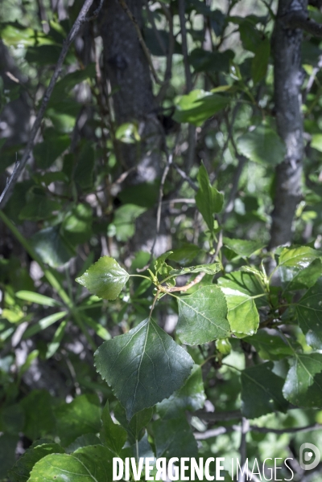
* **width of the small green leaflet seen at <142, 366> (centimetres):** 6.0
* **depth at the small green leaflet seen at <142, 366> (centimetres):** 40.6
